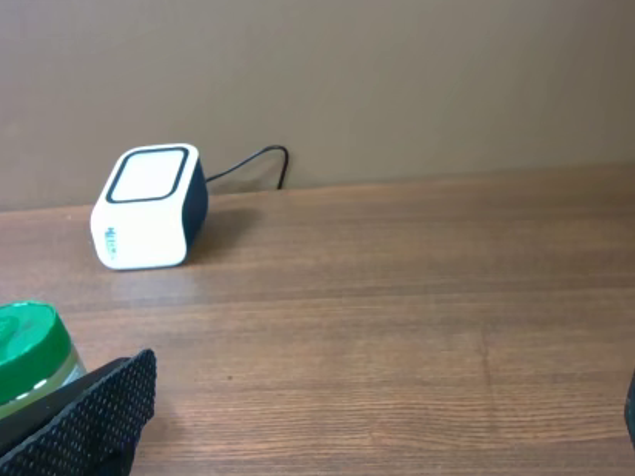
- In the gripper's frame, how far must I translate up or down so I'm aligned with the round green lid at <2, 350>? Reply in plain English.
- Move 112mm down.
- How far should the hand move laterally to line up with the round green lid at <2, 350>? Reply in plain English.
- Approximately 207mm to the left.
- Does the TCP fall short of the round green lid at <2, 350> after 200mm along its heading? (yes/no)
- no
